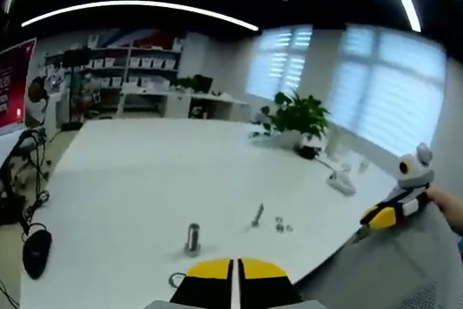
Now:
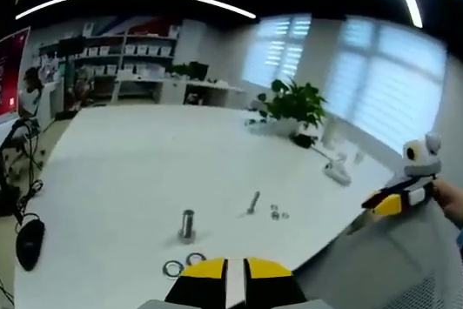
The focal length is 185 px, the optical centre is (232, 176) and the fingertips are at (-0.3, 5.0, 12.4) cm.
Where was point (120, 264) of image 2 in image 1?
[126, 275]
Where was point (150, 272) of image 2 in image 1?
[155, 283]
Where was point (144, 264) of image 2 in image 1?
[149, 275]
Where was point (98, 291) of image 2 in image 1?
[103, 300]
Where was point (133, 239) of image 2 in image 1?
[139, 252]
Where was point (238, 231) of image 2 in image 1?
[242, 244]
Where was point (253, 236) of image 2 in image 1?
[258, 248]
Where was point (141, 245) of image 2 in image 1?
[147, 257]
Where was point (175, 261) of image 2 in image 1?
[181, 273]
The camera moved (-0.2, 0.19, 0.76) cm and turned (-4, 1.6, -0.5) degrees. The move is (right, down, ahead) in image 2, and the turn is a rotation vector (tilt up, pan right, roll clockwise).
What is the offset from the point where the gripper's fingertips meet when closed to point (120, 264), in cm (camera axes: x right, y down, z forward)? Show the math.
In image 1: (126, 275)
Lens distortion: too large to triangulate
Estimated depth ≈ 24.0 cm
Right of the camera ≈ -18.6 cm
Down from the camera ≈ 14.6 cm
From the fingertips = (right, down, depth) − fingertips = (-18.6, 14.6, 24.0) − (-0.3, 5.0, 12.4) = (-18.3, 9.6, 11.6) cm
Between the fingers? no
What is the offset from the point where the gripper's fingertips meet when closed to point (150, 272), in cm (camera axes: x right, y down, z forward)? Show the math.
In image 1: (155, 283)
Lens distortion: too large to triangulate
Estimated depth ≈ 24.7 cm
Right of the camera ≈ -13.3 cm
Down from the camera ≈ 15.5 cm
From the fingertips = (right, down, depth) − fingertips = (-13.3, 15.5, 24.7) − (-0.3, 5.0, 12.4) = (-13.0, 10.5, 12.3) cm
Between the fingers? no
